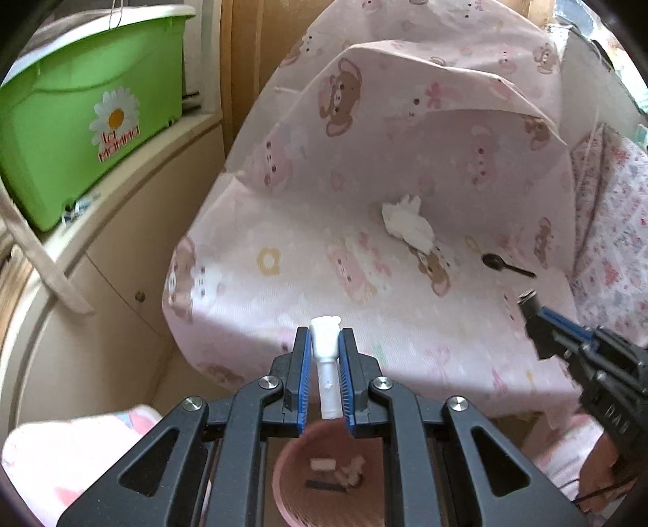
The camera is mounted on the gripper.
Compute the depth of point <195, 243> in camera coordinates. around 8.7 inches
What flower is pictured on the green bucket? It has a white daisy with a yellow centre.
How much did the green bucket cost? Can't tell from the photo.
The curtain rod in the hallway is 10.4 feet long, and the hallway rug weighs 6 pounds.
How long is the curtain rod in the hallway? The curtain rod in the hallway is 10.4 feet long.
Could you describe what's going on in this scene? A black gripper with blue-edged jaws holds a small white tube in front of a pale pink cloth printed with cartoon animals. A crumpled white tissue and a dark spoon lie on the cloth, and a pink bin with a few bits of rubbish sits below. A green bucket stands on a ledge at the left, and part of another gripper shows at the right.
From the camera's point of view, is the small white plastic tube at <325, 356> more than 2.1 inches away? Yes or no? yes
